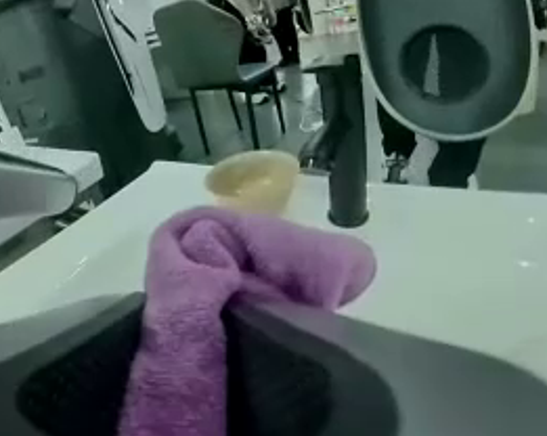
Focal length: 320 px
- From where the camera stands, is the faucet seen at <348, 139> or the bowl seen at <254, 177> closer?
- The faucet.
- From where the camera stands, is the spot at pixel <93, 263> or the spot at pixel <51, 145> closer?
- The spot at pixel <93, 263>.
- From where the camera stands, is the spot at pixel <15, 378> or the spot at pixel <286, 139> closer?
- The spot at pixel <15, 378>.
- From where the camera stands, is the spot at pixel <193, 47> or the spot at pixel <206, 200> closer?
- The spot at pixel <206, 200>.
